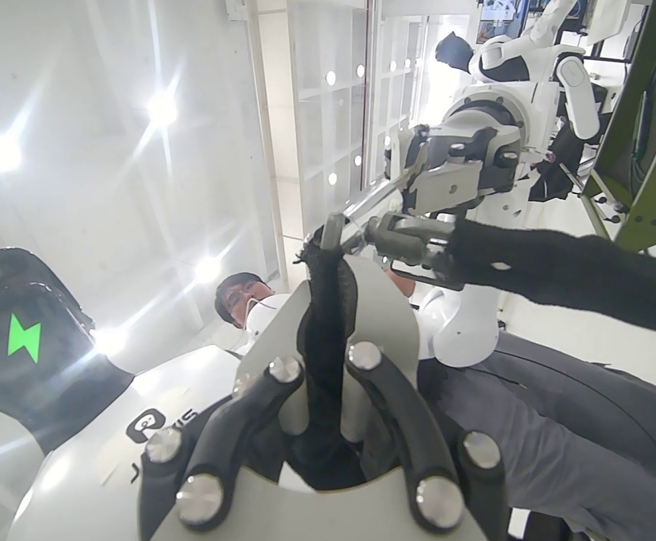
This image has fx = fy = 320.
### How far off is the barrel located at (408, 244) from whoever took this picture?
0.11 meters

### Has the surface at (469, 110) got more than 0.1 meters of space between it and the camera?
yes

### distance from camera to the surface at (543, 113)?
0.28 meters

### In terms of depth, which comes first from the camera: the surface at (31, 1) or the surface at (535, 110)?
the surface at (535, 110)

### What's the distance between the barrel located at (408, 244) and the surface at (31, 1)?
4.64 meters

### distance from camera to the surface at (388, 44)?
6.43 meters

